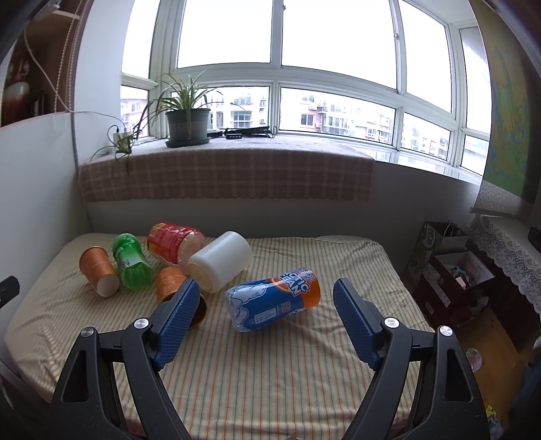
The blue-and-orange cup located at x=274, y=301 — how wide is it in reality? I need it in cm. 5.7 cm.
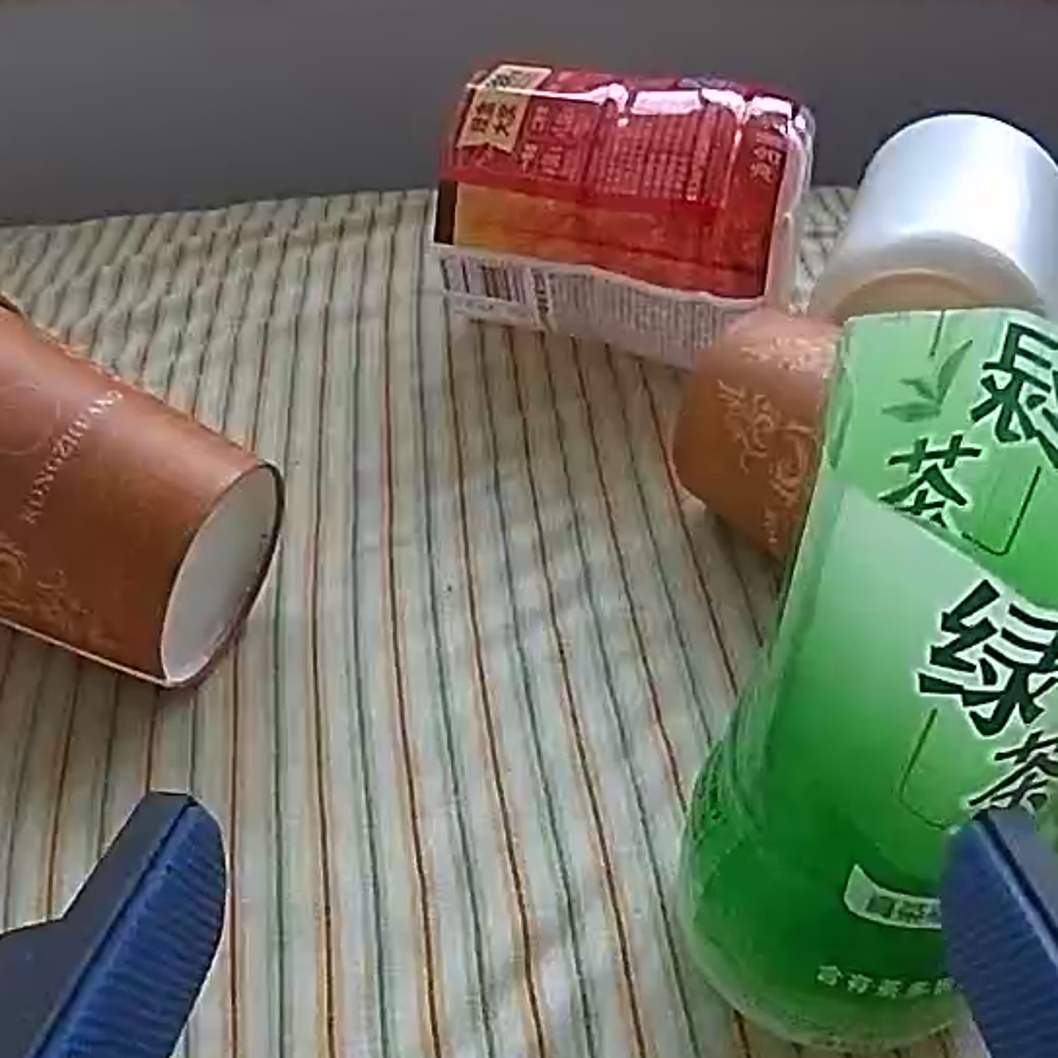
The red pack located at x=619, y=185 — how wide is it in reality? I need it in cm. 9.6 cm.
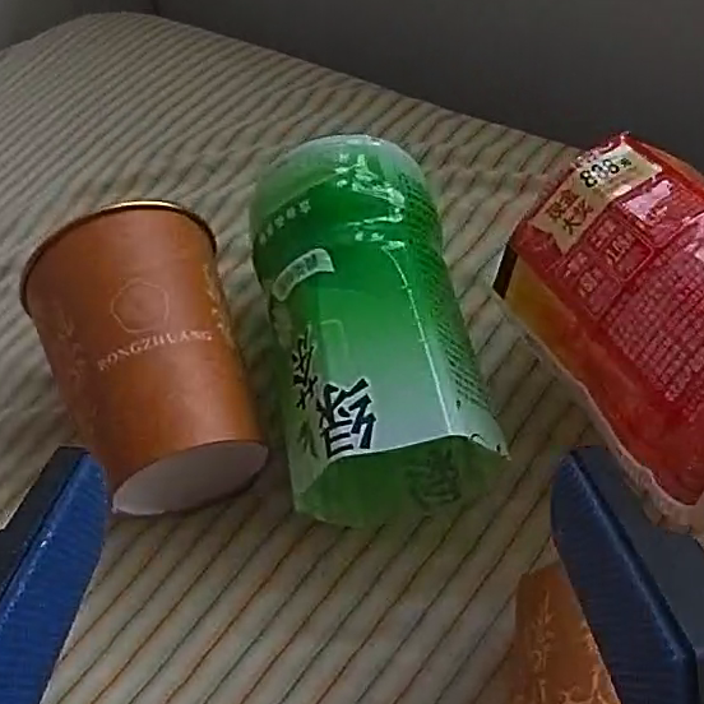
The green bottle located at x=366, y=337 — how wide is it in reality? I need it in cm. 5.6 cm.
